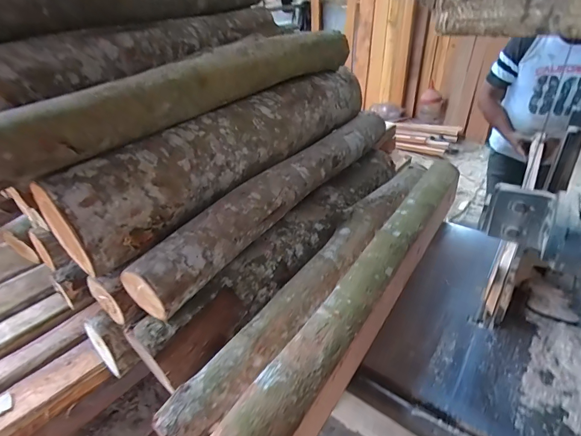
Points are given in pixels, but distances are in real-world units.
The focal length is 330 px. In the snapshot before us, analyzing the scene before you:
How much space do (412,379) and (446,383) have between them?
0.213 feet

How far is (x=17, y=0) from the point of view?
0.63m

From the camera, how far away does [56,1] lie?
27.50 inches

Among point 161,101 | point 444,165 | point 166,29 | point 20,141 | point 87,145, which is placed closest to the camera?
point 20,141

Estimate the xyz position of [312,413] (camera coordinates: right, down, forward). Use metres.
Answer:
(0.037, 0.327, 0.549)

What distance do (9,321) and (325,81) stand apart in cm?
130.8

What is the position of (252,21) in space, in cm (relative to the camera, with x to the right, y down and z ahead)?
(-13.5, -69.4, 115.8)

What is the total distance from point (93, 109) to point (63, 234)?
29.0 centimetres

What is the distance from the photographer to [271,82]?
999 millimetres

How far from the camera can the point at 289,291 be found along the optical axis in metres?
0.75

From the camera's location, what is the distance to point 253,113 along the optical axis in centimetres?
92.5

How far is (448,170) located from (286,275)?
0.70 m

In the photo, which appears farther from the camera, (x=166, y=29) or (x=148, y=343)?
(x=166, y=29)

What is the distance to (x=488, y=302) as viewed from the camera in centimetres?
80.8

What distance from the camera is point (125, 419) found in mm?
1086

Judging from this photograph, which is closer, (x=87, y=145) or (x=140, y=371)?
(x=87, y=145)

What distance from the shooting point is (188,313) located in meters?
0.73

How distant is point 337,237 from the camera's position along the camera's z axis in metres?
0.93

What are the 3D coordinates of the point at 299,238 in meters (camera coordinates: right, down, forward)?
(0.026, 0.061, 0.966)

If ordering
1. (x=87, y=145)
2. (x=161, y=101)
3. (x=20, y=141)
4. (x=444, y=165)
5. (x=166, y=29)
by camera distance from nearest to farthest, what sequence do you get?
(x=20, y=141) → (x=87, y=145) → (x=161, y=101) → (x=166, y=29) → (x=444, y=165)

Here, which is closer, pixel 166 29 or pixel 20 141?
pixel 20 141

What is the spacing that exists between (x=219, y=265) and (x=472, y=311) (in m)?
0.64

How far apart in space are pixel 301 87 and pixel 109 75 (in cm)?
55.7
